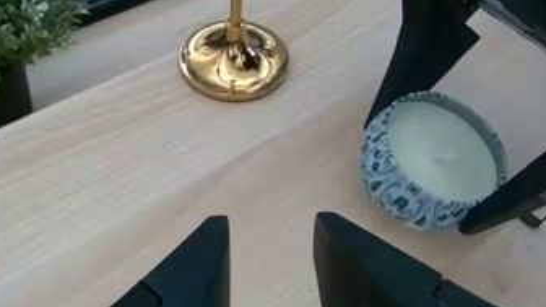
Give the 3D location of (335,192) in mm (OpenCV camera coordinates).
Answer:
(31, 20, 274)

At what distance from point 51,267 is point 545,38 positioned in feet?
0.770

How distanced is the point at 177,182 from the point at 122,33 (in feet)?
1.066

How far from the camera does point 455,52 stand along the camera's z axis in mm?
266

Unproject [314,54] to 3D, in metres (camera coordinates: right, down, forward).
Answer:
(0.025, -0.062, 0.332)

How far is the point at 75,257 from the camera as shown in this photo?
0.794ft

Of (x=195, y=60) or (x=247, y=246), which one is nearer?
(x=247, y=246)

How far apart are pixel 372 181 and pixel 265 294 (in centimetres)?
7.0

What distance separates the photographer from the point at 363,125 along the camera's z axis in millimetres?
289

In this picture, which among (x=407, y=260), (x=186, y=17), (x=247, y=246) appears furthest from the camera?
(x=186, y=17)

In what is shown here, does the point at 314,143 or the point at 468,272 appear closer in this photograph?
the point at 314,143

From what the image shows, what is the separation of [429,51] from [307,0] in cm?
13.0

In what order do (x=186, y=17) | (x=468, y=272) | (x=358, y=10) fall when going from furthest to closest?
1. (x=186, y=17)
2. (x=468, y=272)
3. (x=358, y=10)

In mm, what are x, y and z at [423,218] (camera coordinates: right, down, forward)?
(63, 28, 232)

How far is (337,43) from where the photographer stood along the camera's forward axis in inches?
13.35

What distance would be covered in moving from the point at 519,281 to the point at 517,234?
0.133 feet

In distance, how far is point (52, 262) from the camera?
23.9cm

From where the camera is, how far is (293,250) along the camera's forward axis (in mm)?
253

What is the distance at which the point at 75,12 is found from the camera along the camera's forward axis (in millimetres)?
384

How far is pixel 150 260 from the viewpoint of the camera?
0.244 m

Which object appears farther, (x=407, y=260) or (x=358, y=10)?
(x=358, y=10)

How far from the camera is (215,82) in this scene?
0.302 meters

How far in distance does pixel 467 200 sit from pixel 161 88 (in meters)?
0.175
